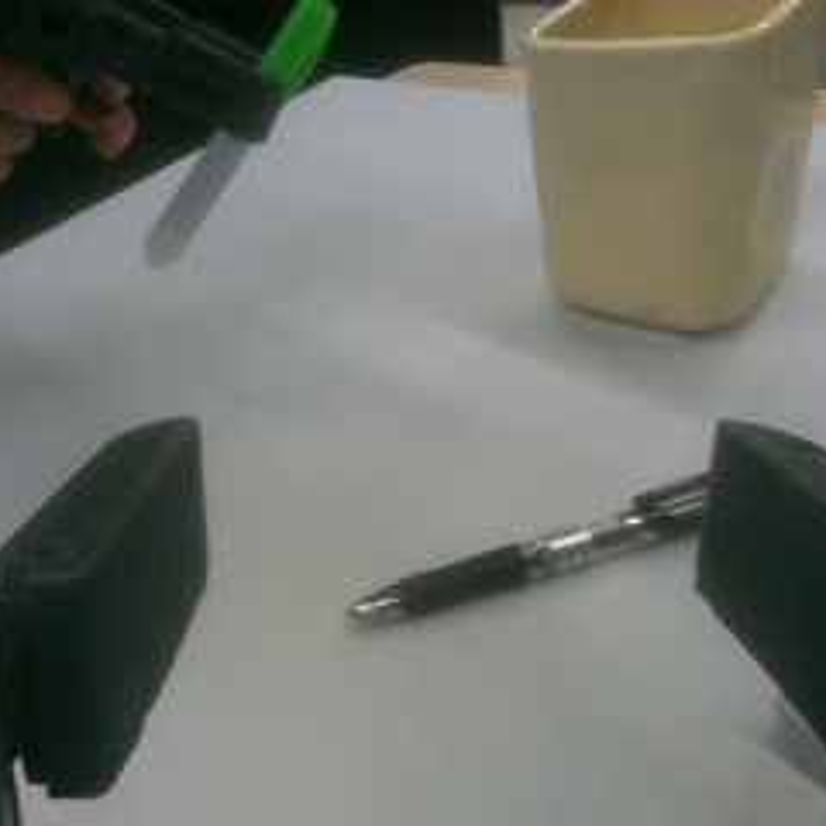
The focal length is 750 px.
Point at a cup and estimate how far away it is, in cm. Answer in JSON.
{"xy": [672, 80], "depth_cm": 22.5}
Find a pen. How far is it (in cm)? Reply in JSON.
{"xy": [662, 517], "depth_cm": 21.9}
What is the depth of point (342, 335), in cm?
34.3
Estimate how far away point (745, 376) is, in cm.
26.8
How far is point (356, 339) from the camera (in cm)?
33.9
